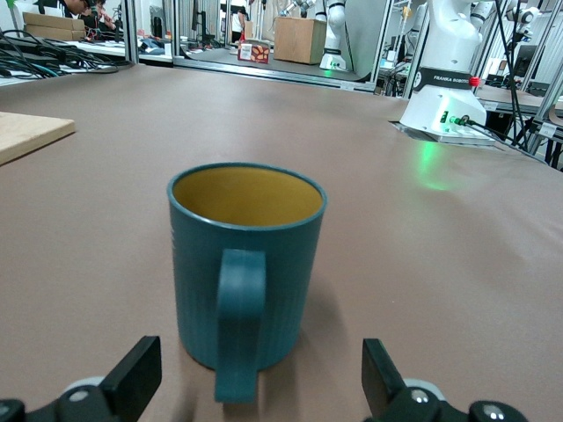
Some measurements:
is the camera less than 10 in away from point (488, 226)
No
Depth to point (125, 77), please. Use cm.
Approx. 104.2 cm
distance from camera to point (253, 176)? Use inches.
Approx. 7.8 in
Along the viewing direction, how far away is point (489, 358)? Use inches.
Approx. 8.3 in
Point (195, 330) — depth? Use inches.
Approx. 6.7 in
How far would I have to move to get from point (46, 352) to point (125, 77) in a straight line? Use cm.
Approx. 106.1 cm
